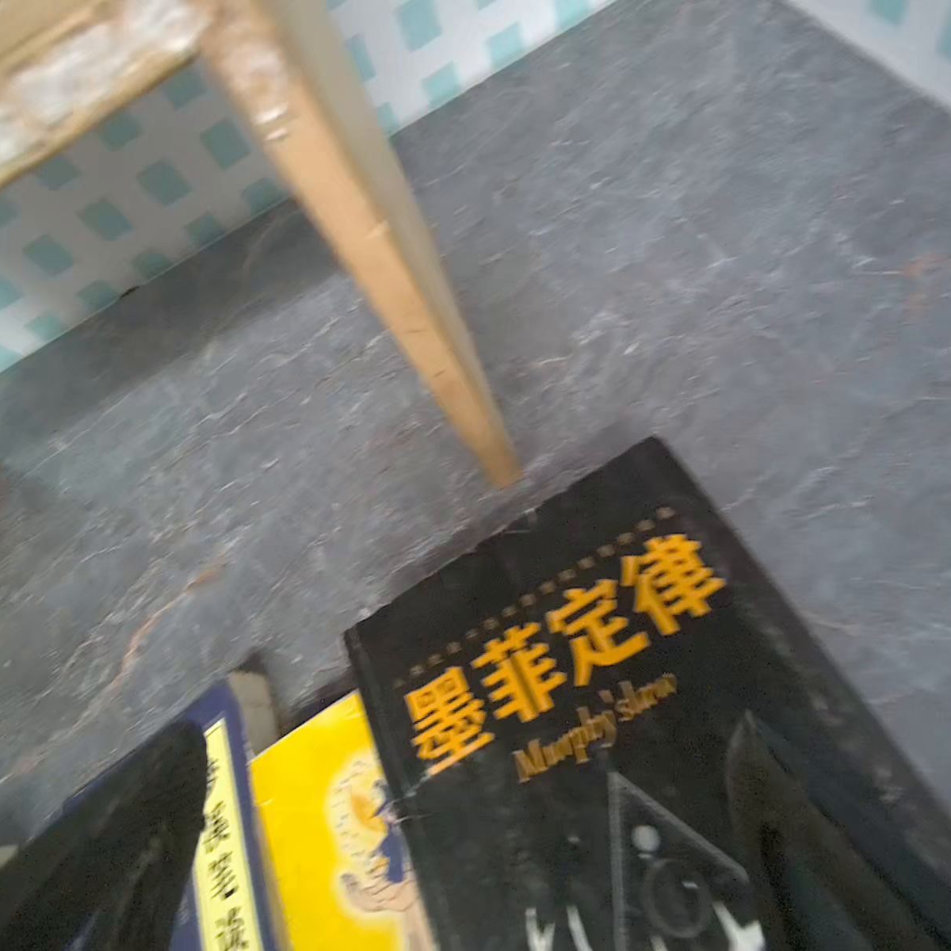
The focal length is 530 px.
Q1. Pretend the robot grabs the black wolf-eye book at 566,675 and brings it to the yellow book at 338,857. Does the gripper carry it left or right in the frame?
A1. Left

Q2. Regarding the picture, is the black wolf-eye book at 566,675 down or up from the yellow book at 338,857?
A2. Up

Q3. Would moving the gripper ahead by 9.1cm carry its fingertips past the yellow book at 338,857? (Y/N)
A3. Y

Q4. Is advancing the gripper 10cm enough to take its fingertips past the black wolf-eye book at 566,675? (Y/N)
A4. Y

